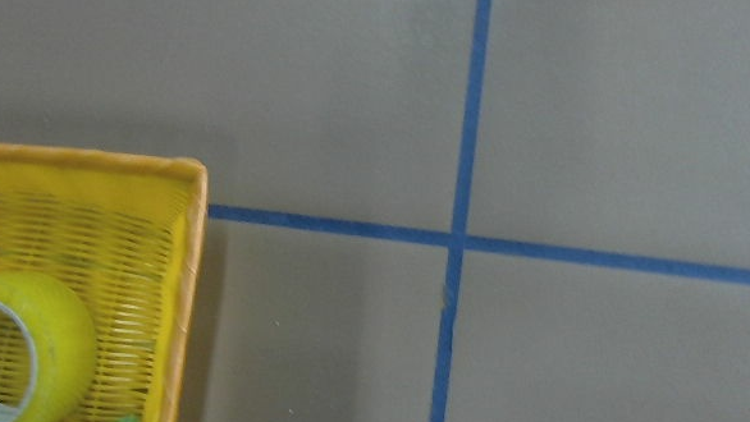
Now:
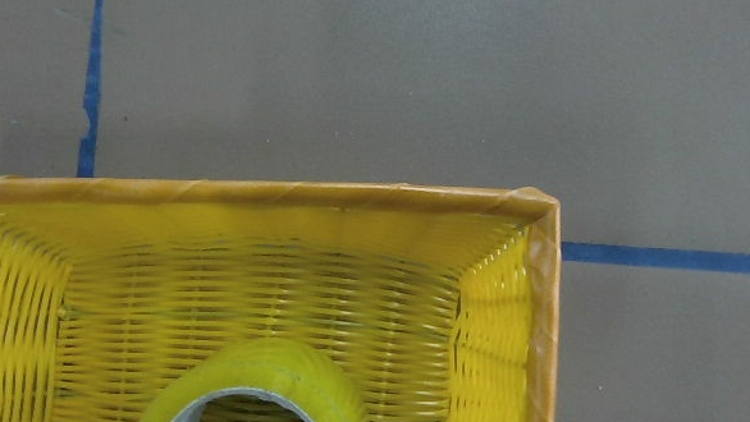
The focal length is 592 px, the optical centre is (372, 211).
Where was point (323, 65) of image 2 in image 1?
[95, 65]
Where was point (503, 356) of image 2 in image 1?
[175, 286]
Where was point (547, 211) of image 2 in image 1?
[197, 175]
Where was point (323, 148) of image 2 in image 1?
[89, 129]
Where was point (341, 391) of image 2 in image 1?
[61, 309]
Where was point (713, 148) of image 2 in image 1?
[379, 145]
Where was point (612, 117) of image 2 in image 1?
[307, 116]
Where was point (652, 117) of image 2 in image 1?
[336, 118]
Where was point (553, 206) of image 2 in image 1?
[200, 171]
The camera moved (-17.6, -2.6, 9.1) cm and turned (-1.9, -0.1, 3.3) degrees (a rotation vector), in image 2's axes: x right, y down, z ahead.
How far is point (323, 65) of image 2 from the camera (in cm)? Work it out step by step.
In image 1: (95, 65)
Lens distortion: small
Corrected for the turn = (95, 65) rotated by (1.9, 0.1, -3.3) degrees = (85, 60)
Parallax in x = 85 − 323 = -238 px
Pixels from centre = 85 − 372 = -287 px
Depth = (focal length × move right − pixels from centre × move ahead) ÷ parallax = (592 × (-17.6) − (-287) × 9.1) ÷ (-238) = (-10419.2 − (-2611.7)) ÷ (-238) = -7807.5 ÷ (-238) = 32.8 cm
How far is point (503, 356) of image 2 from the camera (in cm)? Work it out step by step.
In image 1: (175, 286)
Lens distortion: small
Corrected for the turn = (175, 286) rotated by (1.9, 0.1, -3.3) degrees = (181, 277)
Parallax in x = 181 − 503 = -322 px
Pixels from centre = 181 − 372 = -191 px
Depth = (focal length × move right − pixels from centre × move ahead) ÷ parallax = (592 × (-17.6) − (-191) × 9.1) ÷ (-322) = (-10419.2 − (-1738.1)) ÷ (-322) = -8681.1 ÷ (-322) = 27.0 cm
